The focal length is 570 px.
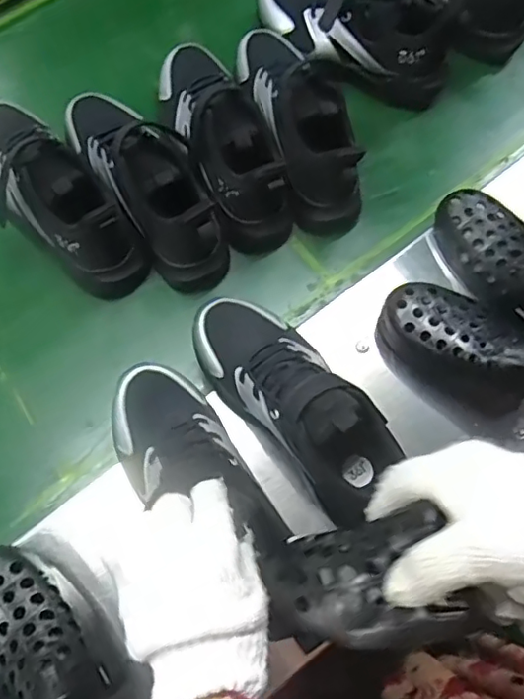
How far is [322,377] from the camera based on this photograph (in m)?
0.473

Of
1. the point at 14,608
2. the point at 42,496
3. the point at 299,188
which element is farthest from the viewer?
the point at 299,188

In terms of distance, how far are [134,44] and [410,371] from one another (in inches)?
21.52

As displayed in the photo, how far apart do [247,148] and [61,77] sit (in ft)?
1.119

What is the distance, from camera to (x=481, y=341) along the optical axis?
510mm

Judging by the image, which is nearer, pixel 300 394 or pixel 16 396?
pixel 300 394

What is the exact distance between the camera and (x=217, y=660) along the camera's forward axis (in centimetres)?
32.6

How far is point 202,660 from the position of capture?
32.6 centimetres

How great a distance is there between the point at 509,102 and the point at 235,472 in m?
0.620

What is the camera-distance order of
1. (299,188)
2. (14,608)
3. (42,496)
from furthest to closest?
(299,188)
(42,496)
(14,608)

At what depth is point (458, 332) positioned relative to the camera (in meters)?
0.520

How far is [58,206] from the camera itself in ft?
1.765

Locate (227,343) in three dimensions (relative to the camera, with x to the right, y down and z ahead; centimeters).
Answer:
(-3.1, -0.6, 50.8)

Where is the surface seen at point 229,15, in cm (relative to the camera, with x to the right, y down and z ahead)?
(-4.4, -44.7, 77.1)

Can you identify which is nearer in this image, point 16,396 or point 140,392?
point 140,392

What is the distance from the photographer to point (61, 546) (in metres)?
0.506

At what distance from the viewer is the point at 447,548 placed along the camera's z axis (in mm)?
305

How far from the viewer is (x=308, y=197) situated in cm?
60.9

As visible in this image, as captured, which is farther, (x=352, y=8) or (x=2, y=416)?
(x=352, y=8)

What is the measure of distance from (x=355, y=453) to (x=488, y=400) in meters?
0.140

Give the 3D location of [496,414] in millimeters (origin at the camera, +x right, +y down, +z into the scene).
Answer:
(224, 62, 554)

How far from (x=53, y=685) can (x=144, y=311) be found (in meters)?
0.351

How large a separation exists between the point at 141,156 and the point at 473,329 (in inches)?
13.80
